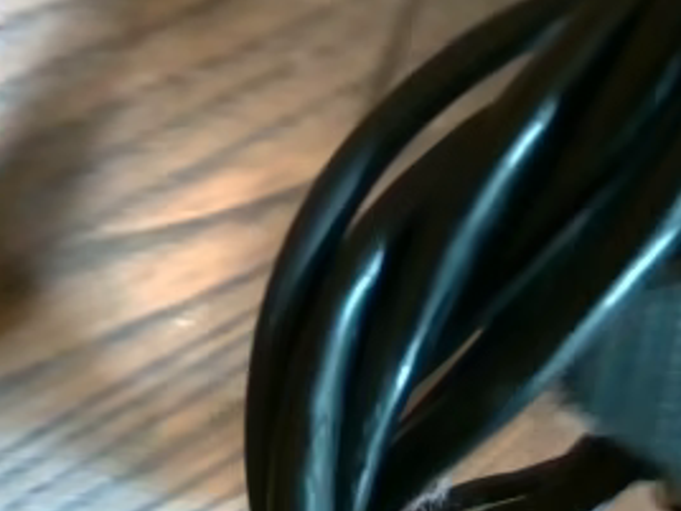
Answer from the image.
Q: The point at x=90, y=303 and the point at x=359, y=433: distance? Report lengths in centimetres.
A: 5.6 centimetres
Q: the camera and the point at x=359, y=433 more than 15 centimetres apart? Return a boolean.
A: false
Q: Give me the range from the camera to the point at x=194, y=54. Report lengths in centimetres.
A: 12.6 centimetres
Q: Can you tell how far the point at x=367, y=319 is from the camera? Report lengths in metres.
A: 0.083 metres
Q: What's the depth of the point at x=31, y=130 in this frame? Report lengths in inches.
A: 4.4 inches
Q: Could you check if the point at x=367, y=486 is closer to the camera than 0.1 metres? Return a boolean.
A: true
